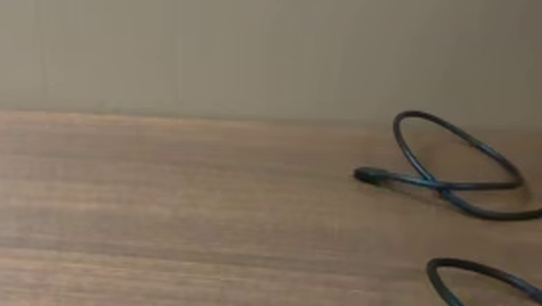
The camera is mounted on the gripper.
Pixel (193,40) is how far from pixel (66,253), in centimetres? 26.0 cm
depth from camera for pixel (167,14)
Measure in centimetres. 59.6 cm
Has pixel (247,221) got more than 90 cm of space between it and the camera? no
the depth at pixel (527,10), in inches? 23.5 in
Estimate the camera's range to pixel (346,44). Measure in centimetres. 61.0 cm
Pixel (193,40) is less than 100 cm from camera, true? yes
